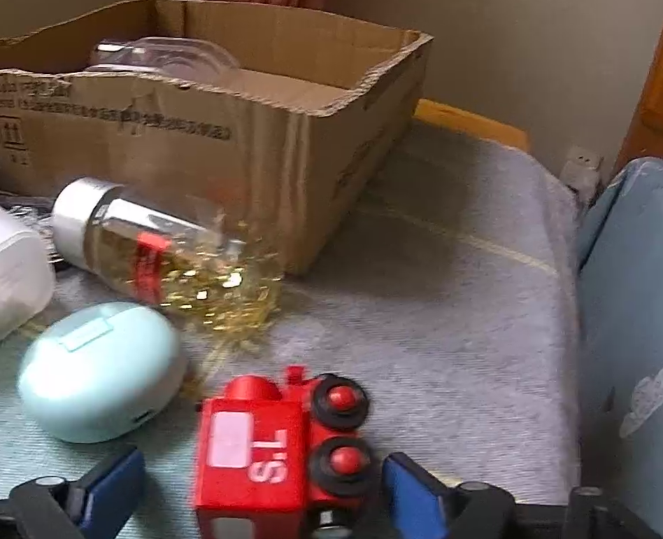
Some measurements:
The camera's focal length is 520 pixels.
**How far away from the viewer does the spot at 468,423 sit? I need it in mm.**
185

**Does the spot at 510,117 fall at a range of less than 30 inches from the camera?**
No.

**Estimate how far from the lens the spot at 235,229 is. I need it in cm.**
21.5

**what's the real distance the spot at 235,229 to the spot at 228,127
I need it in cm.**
4.5

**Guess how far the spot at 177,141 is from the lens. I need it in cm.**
20.1

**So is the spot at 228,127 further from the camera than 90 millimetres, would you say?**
Yes.

